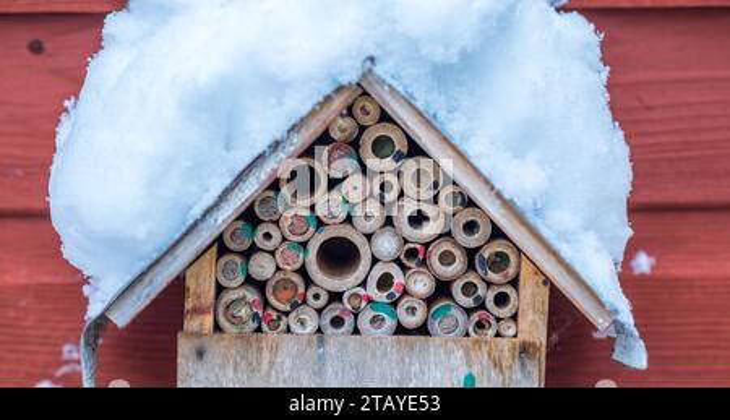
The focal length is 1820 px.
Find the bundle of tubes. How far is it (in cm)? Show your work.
Position in the image: (365, 245)
Edges: (223, 235), (518, 255)
Size in the image = √((518 − 223)² + (255 − 235)²) = 296 px
True size ≈ 14.1 cm
Depth = focal length × true size ÷ size in the image = 1820 × 14.1 ÷ 296 = 86.7 cm
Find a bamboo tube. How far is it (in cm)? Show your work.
Position in the image: (338, 258)
Edges: (318, 284), (356, 231)
Size in the image = √((356 − 318)² + (284 − 231)²) = 65 px
True size ≈ 3.2 cm
Depth = focal length × true size ÷ size in the image = 1820 × 3.2 ÷ 65 = 89.6 cm
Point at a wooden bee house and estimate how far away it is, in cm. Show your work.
Position in the image: (360, 266)
Edges: (132, 281), (560, 257)
Size in the image = √((560 − 132)² + (281 − 257)²) = 429 px
True size ≈ 20.5 cm
Depth = focal length × true size ÷ size in the image = 1820 × 20.5 ÷ 429 = 87.0 cm
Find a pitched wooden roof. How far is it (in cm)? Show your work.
Position in the image: (296, 145)
Edges: (130, 281), (510, 203)
Size in the image = √((510 − 130)² + (281 − 203)²) = 388 px
True size ≈ 17.9 cm
Depth = focal length × true size ÷ size in the image = 1820 × 17.9 ÷ 388 = 84.0 cm
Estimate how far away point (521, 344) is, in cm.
86.8
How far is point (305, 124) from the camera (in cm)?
83.7
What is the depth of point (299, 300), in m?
0.875
